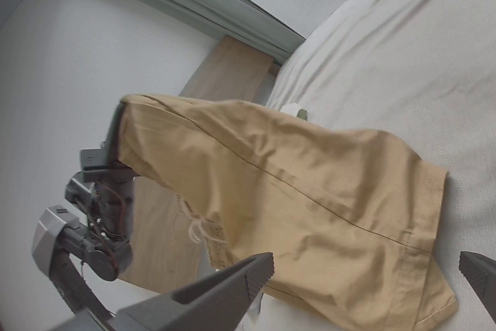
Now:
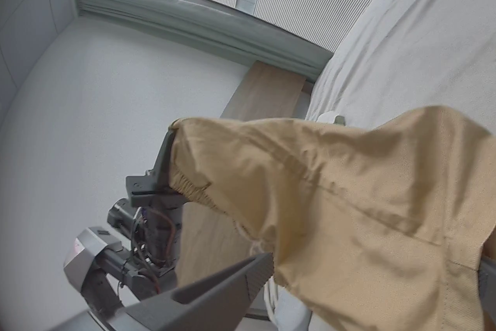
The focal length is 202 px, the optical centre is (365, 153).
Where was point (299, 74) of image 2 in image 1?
[267, 55]
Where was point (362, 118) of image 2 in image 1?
[323, 117]
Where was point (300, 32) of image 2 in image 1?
[275, 13]
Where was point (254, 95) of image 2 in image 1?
[219, 71]
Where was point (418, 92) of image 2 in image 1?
[373, 108]
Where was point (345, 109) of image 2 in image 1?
[307, 104]
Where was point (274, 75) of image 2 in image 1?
[242, 52]
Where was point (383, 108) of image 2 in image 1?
[343, 114]
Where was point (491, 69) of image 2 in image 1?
[429, 105]
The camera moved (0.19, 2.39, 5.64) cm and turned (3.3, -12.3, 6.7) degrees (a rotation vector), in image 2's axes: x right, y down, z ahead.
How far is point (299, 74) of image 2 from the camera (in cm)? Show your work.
In image 1: (267, 55)
Lens distortion: too large to triangulate
Depth by eye ~ 137.3 cm
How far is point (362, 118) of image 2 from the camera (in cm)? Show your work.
In image 1: (323, 117)
Lens distortion: small
Corrected for the turn = (323, 117) rotated by (-3.3, 12.3, -6.7) degrees = (364, 132)
Shift in y = 132 - 118 = 14 px
Pixels from centre = 132 - 153 = -21 px
Depth = (focal length * move down - pixels from centre * move ahead) / shift = (202 * 2.39 - (-21) * 5.64) / 14 = (482.78 - (-118.44)) / 14 = 601.22 / 14 = 42.9 cm
